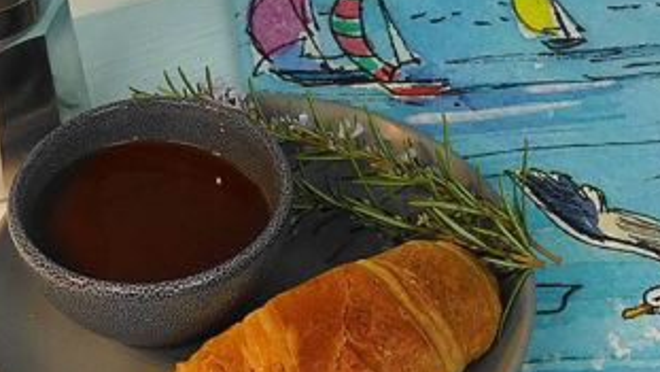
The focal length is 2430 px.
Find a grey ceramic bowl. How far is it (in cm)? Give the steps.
Pixel: (151, 296)
Opposite edges: (45, 294), (272, 139)
Size in pixels = √((272 − 45)² + (294 − 139)²) = 275 px
Actual size ≈ 10.0 cm
Distance = focal length × actual size ÷ size in pixels = 2430 × 10.0 ÷ 275 = 88.4 cm
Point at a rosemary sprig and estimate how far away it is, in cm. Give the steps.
Pixel: (393, 181)
Opposite edges: (164, 75), (554, 258)
Size in pixels = √((554 − 164)² + (258 − 75)²) = 431 px
Actual size ≈ 16.8 cm
Distance = focal length × actual size ÷ size in pixels = 2430 × 16.8 ÷ 431 = 94.7 cm
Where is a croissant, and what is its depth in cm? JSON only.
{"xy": [330, 364], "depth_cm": 85.6}
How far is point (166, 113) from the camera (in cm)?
92.5
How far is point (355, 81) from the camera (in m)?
1.043
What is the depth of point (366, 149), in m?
0.963
